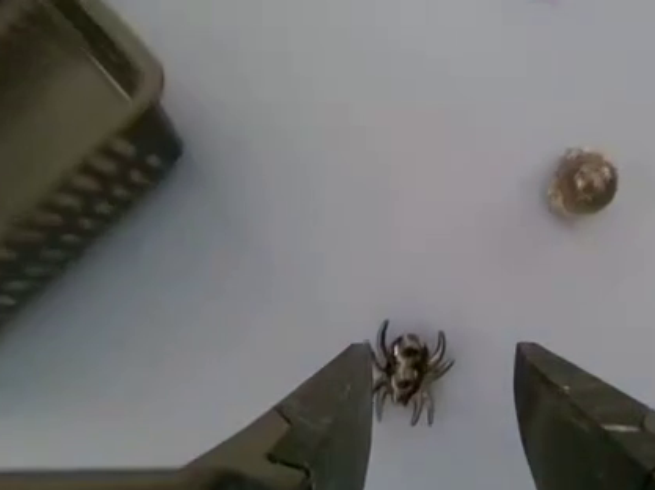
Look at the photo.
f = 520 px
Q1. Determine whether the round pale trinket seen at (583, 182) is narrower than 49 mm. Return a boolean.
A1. True

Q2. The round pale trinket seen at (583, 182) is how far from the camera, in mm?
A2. It's 156 mm away.

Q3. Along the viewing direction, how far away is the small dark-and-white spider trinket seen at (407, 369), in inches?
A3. Estimated at 6.4 in.

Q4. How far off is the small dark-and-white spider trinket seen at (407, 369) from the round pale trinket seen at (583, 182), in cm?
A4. approx 7.9 cm

